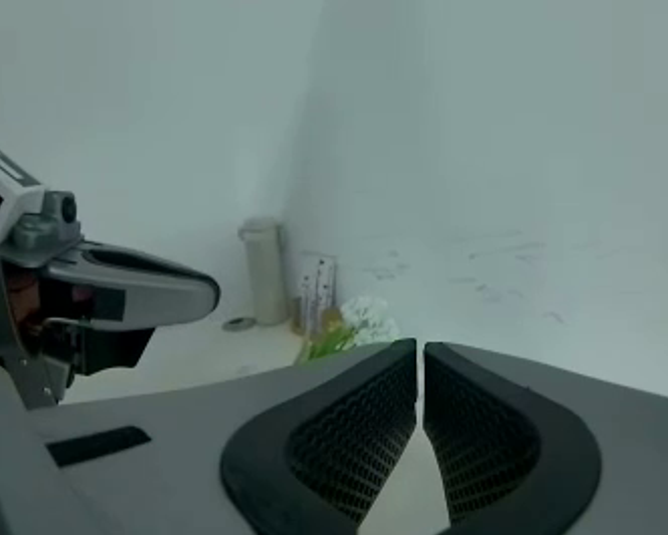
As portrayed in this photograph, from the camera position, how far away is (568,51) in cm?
17.6

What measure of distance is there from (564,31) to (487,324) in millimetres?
325

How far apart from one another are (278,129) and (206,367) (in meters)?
0.433

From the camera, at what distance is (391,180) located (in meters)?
0.375

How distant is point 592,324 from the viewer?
0.756 feet

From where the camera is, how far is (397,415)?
10.0 centimetres

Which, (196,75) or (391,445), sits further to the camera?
(196,75)

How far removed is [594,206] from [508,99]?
0.138m

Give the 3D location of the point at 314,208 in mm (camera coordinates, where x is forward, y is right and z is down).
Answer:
(507, -33, -96)

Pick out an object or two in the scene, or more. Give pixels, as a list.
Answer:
- flowers [353, 324]

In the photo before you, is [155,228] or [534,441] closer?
[534,441]

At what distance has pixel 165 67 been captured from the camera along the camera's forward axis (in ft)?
1.704

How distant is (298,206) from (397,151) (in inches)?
9.23

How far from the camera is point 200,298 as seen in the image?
20.8 centimetres

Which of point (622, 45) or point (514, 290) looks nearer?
point (622, 45)

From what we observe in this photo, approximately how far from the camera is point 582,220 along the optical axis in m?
0.216

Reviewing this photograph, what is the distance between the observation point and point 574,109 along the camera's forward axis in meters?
0.191

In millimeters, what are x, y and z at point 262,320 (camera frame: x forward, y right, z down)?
(620, -138, 104)
